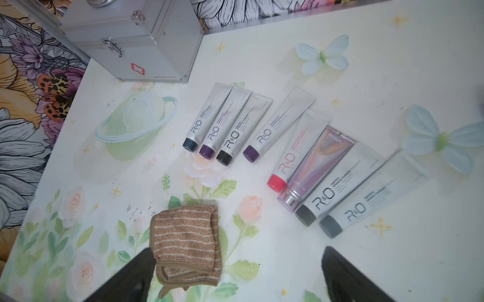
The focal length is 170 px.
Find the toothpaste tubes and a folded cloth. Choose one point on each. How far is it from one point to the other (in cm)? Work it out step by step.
Toothpaste tubes: at (232, 141), depth: about 34.1 cm
Folded cloth: at (186, 240), depth: about 29.5 cm
Difference across the image: about 18.2 cm
Depth difference = 34.1 - 29.5 = 4.6 cm
Total distance = sqrt(difference across the image^2 + depth difference^2) = sqrt(18.2^2 + 4.6^2) = 18.8 cm
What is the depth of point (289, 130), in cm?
33.2
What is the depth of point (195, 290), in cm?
29.3
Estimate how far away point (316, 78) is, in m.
0.348
